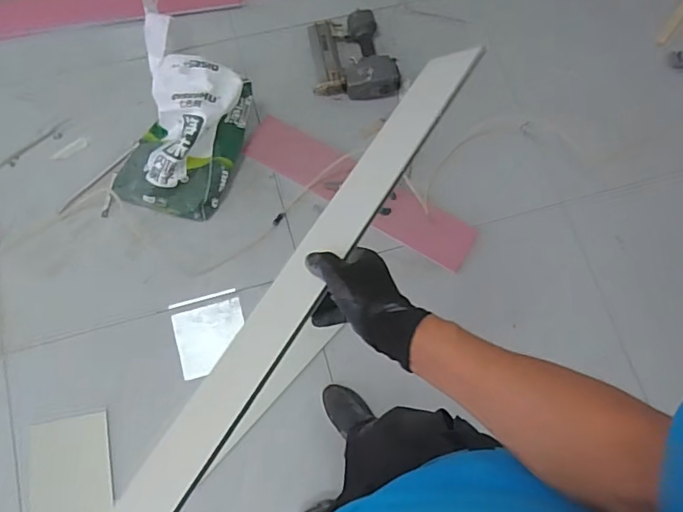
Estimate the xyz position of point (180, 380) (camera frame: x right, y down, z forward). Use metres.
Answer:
(-0.414, 0.321, 1.315)

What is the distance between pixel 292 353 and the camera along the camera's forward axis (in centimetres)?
129.5

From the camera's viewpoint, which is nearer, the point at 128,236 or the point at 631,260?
the point at 128,236

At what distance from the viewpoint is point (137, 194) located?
1.30 metres

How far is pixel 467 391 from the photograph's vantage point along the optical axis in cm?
40.8

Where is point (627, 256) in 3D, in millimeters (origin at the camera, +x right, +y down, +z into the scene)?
(823, 0, 1475)

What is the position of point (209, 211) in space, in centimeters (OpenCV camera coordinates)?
(-34.5, -11.6, 133.1)

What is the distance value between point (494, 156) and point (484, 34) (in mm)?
417

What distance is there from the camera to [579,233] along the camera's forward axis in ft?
4.66

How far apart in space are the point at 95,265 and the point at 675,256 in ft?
5.24

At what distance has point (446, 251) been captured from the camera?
1392 millimetres

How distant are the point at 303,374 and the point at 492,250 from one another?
605 millimetres

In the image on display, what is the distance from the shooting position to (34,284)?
4.179 ft

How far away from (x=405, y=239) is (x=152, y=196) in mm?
670

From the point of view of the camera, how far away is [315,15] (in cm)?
148.2

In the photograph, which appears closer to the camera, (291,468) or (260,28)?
(291,468)

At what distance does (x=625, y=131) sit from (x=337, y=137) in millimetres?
850

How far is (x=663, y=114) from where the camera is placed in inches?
57.20

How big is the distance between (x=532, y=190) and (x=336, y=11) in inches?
29.93

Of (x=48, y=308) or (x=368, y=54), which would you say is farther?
(x=368, y=54)

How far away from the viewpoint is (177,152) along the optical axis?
1.25 m
